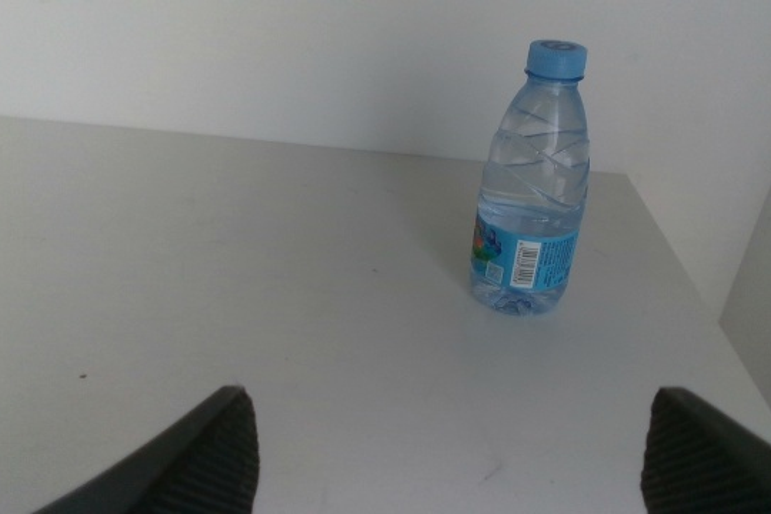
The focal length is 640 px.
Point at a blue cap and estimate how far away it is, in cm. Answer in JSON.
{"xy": [556, 63], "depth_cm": 34.8}
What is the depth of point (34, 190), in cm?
50.7
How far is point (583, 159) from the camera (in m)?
0.380
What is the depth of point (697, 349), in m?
0.409
